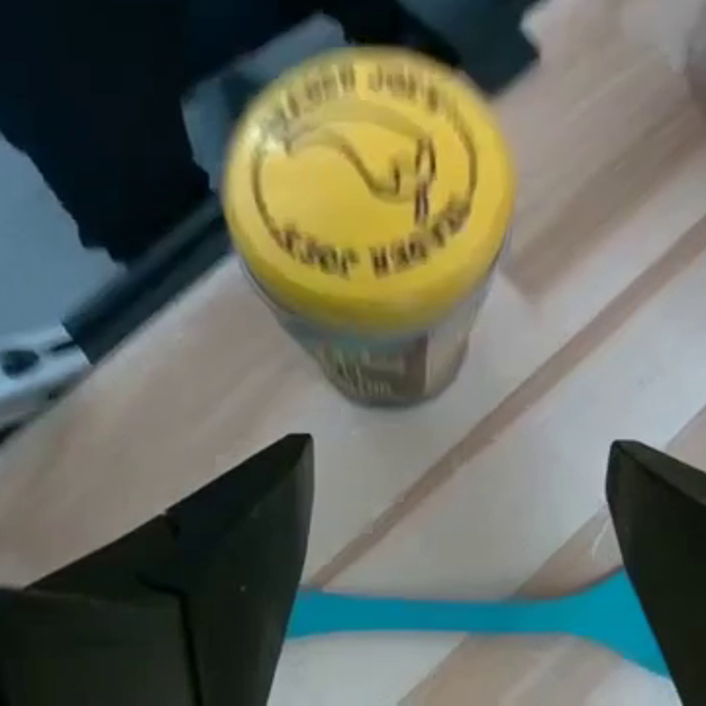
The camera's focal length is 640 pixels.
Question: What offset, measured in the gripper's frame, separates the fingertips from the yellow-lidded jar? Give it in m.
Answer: 0.017 to the left, 0.040 up and 0.006 forward

